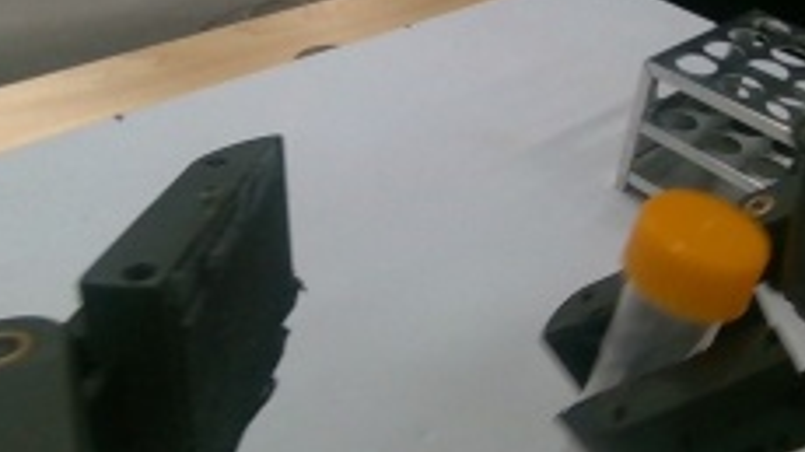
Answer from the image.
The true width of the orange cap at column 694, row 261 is 0.7 inches.
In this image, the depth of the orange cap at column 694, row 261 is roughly 4.4 inches.
